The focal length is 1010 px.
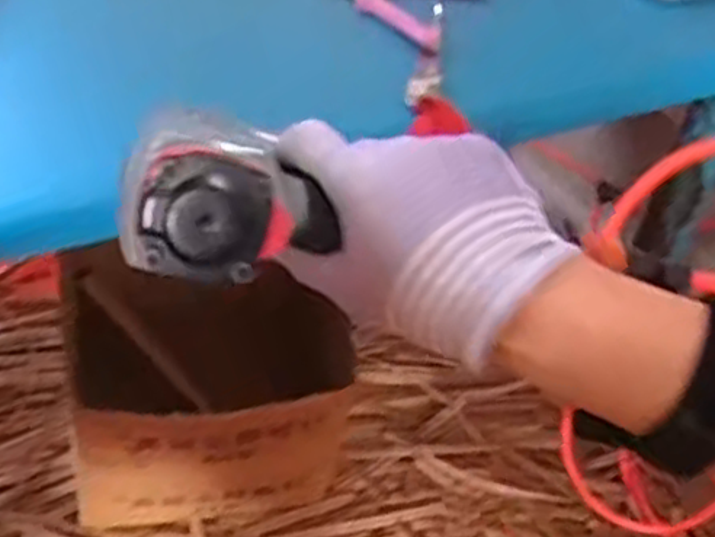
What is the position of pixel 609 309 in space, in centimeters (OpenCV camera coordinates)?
(9.7, 1.6, 39.3)

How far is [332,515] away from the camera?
1124 mm

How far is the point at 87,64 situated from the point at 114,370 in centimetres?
43.5

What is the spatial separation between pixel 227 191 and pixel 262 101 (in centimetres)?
46.4

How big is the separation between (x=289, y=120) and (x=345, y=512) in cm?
49.7

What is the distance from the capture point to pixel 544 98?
1092 millimetres

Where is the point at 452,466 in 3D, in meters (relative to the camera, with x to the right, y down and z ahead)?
(0.110, 0.229, 1.170)

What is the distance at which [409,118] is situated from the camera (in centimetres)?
81.6

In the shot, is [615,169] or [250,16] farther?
[615,169]

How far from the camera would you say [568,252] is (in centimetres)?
41.2

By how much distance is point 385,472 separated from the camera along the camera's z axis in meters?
1.18

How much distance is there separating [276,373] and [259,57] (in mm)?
481

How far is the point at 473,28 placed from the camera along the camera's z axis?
1.07m

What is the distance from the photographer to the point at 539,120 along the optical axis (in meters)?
1.10

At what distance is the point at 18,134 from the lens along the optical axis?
30.85 inches

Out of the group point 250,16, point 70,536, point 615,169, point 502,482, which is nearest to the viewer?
point 250,16

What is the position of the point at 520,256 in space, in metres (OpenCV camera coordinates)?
(0.065, -0.005, 0.407)

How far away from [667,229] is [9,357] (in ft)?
2.54

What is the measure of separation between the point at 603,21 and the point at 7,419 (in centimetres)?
76.7

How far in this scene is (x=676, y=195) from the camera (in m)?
1.15

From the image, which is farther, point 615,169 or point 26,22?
point 615,169

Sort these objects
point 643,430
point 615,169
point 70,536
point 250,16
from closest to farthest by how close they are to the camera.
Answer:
point 643,430 < point 250,16 < point 70,536 < point 615,169

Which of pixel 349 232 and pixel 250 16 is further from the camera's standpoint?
pixel 250 16
